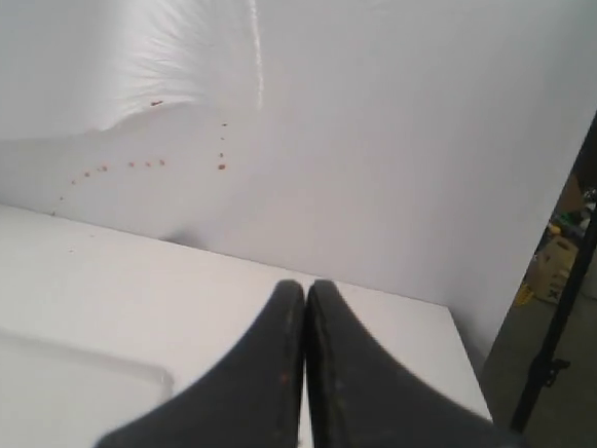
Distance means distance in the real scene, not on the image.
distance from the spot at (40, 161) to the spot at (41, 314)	10.8 inches.
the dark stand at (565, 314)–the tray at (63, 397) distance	28.0 inches.
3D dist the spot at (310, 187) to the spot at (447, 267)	9.4 inches.
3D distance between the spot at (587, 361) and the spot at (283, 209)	85.1 inches.
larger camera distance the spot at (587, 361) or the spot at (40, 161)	The spot at (587, 361).
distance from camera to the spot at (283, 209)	29.4 inches.
